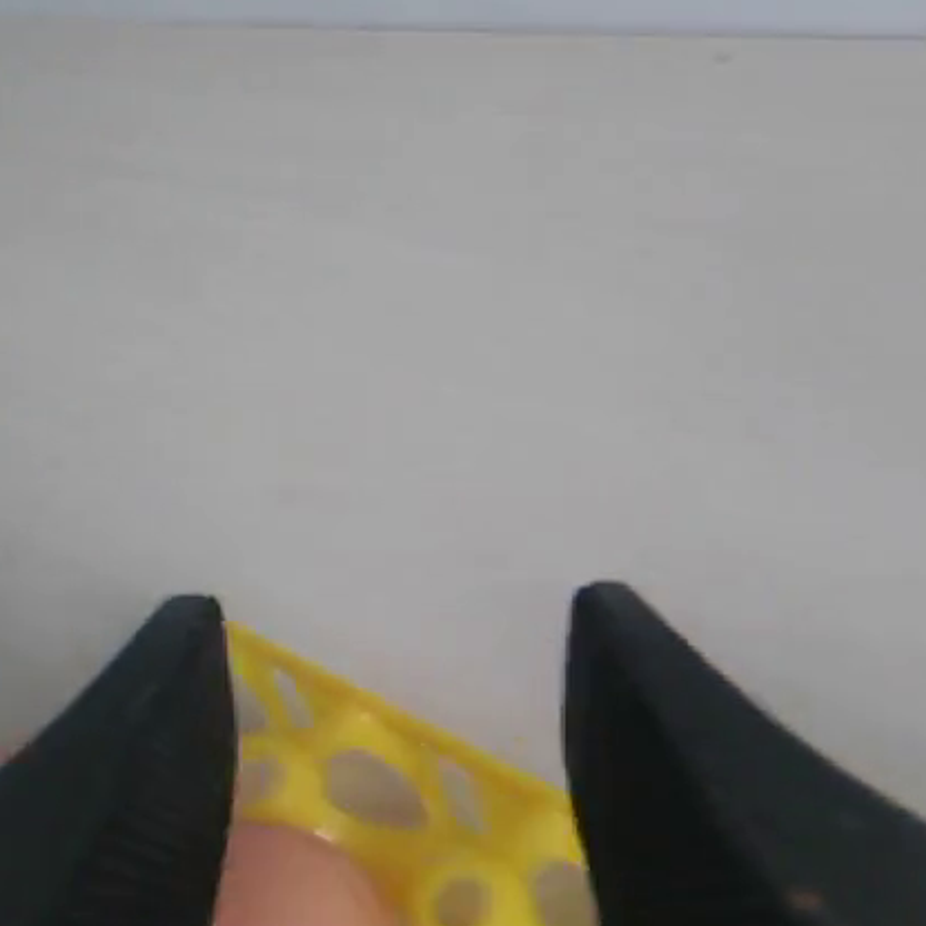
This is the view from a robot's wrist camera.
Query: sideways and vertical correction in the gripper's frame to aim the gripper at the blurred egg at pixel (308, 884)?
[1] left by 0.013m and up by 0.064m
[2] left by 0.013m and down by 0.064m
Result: [2] left by 0.013m and down by 0.064m
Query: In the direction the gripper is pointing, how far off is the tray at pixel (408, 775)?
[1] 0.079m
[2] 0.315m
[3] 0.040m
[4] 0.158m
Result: [1] 0.079m
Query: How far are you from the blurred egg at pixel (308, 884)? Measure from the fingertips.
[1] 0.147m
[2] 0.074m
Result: [2] 0.074m
